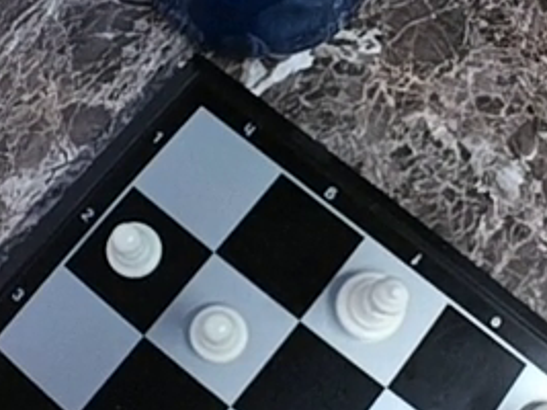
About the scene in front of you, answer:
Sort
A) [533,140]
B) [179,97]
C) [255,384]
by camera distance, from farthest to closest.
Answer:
[533,140]
[179,97]
[255,384]

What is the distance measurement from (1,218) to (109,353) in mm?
62

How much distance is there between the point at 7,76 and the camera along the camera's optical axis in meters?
0.232

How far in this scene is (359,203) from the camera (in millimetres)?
211

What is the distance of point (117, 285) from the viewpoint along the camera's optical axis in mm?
199

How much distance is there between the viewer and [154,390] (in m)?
0.192

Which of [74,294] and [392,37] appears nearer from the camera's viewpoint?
[74,294]

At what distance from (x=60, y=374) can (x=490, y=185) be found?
0.152m

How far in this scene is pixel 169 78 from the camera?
0.774ft

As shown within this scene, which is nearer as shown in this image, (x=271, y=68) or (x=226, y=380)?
(x=226, y=380)

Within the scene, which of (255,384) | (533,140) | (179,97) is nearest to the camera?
(255,384)

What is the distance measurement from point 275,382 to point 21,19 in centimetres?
15.5

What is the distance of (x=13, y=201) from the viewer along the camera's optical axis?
0.221 m

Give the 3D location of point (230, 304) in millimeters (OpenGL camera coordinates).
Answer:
(-12, -28, -200)

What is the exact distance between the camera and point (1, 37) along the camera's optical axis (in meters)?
0.236

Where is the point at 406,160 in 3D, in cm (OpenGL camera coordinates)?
(4.5, 1.5, -23.3)

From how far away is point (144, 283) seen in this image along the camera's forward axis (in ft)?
0.657

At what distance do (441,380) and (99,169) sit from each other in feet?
0.392

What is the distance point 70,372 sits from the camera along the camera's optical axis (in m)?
0.192

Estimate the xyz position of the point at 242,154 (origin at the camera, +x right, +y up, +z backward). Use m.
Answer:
(-0.009, 0.015, -0.212)

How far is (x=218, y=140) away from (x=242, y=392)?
7.5cm

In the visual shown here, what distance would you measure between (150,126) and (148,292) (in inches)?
2.01

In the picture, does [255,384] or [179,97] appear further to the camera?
[179,97]
